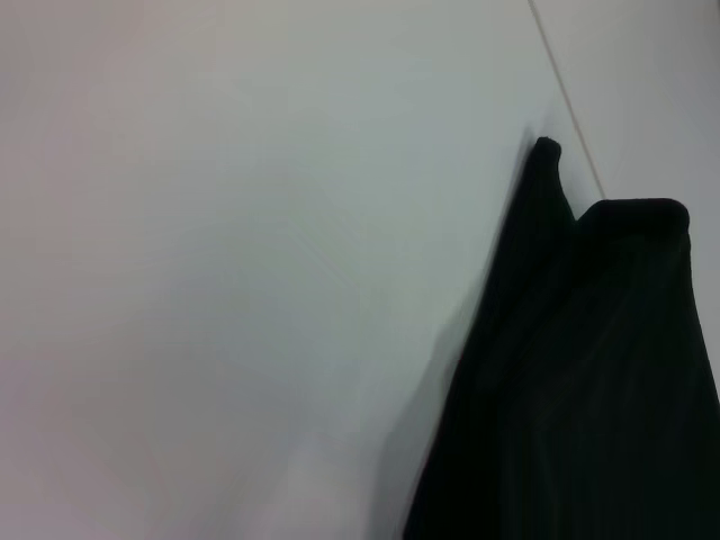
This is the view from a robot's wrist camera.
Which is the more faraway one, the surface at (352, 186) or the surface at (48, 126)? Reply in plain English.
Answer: The farther one is the surface at (352, 186).
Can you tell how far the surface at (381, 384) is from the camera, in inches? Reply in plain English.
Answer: 7.8 inches from the camera.
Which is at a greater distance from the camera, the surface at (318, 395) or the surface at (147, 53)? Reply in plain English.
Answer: The surface at (318, 395) lies farther out.
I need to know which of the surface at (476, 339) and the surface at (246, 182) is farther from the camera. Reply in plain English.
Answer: The surface at (476, 339) is the more distant one.
